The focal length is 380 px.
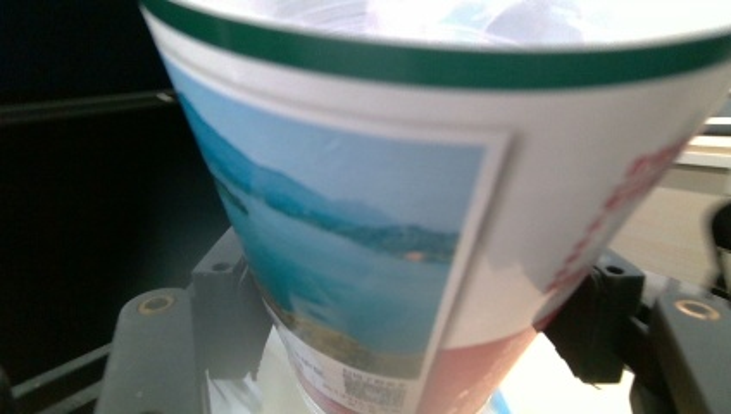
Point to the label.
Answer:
[361,225]

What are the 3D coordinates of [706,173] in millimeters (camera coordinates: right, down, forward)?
(1099, -107, 1199)

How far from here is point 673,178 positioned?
1267mm

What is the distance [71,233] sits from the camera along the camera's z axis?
0.79 m

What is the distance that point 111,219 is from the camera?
33.25 inches

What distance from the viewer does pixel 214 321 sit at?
73 millimetres

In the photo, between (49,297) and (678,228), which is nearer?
(49,297)

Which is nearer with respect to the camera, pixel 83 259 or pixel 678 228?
pixel 83 259

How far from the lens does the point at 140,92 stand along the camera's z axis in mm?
877

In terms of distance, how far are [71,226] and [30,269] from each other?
10.8cm

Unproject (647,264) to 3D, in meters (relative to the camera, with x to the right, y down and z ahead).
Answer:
(1.057, 0.218, 1.390)

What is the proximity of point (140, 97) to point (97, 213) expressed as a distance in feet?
0.93

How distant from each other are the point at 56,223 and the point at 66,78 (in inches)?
11.86

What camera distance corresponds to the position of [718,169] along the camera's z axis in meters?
1.17

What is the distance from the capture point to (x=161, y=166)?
2.999 ft

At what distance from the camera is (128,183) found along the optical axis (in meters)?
0.86

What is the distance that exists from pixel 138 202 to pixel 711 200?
1.69 meters
